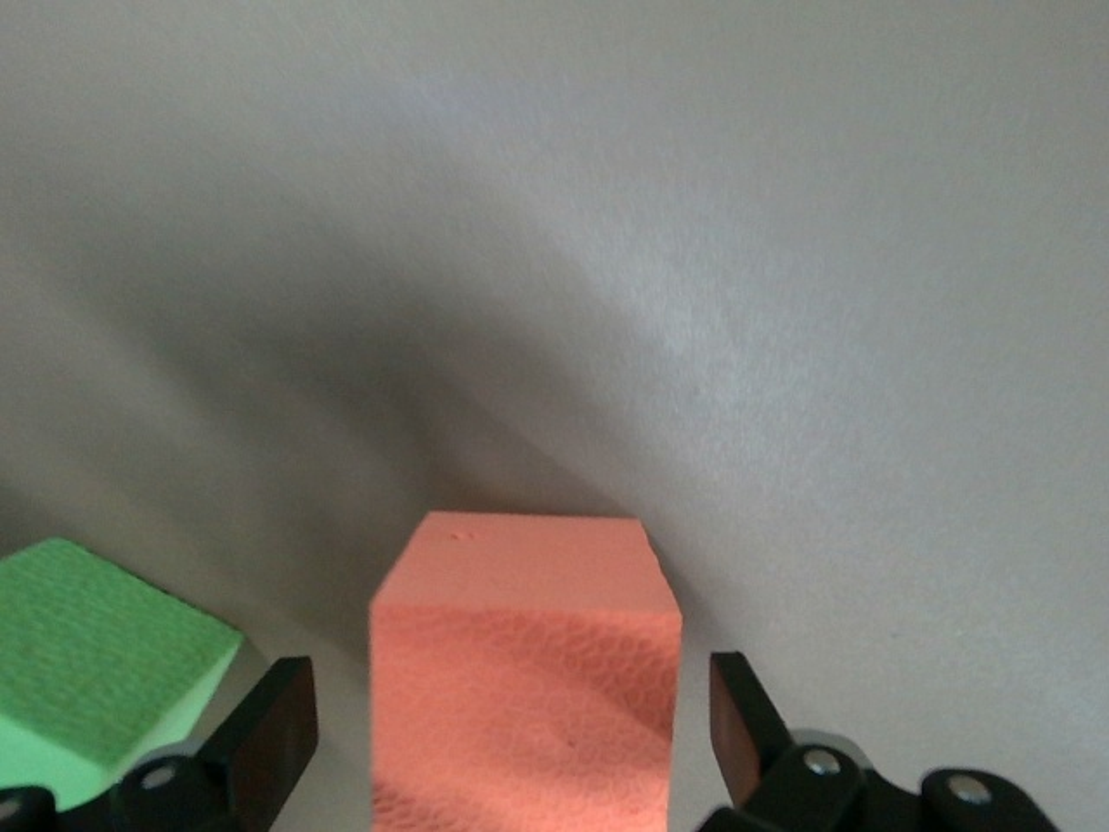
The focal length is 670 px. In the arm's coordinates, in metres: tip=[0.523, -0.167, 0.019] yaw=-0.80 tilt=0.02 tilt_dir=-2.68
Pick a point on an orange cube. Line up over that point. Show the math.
Orange cube: at (520, 676)
Going straight down, the gripper lands at: (514, 662)
Error right in the image ≈ 0.004 m
Error up in the image ≈ 0.020 m (as if seen from straight overhead; perspective puts the point's pixel below the landing spot)
Image right, in the arm's axes = (cos(yaw), sin(yaw)) = (cos(-0.80), sin(-0.80)) = (0.697, -0.717)
Image up, in the arm's axes = (-sin(yaw), cos(yaw)) = (0.717, 0.697)
Move = error right * image right + error up * image up = 0.004 * (0.697, -0.717) + 0.020 * (0.717, 0.697) = (0.017, 0.011) m
New position = tip + move = (0.523, -0.167) + (0.017, 0.011) = (0.540, -0.156) m
Distance to move = sqrt(0.017^2 + 0.011^2) = 0.02025 m
Lined up before moving (within 0.02 m)? 0.02025 >= 0.02, so no
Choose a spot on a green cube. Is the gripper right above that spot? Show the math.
Green cube: at (87, 668)
Going straight down, the gripper lands at: (514, 662)
Error right in the image ≈ -0.096 m
Error up in the image ≈ 0.006 m
Image right, in the arm's axes = (cos(yaw), sin(yaw)) = (cos(-0.80), sin(-0.80)) = (0.697, -0.717)
Image up, in the arm's axes = (-sin(yaw), cos(yaw)) = (0.717, 0.697)
Move = error right * image right + error up * image up = -0.096 * (0.697, -0.717) + 0.006 * (0.717, 0.697) = (-0.063, 0.073) m
New position = tip + move = (0.523, -0.167) + (-0.063, 0.073) = (0.460, -0.094) m
Distance to move = sqrt((-0.063)^2 + 0.073^2) = 0.096 m
Lined up (within 0.02 m)? 0.096 >= 0.02, so no
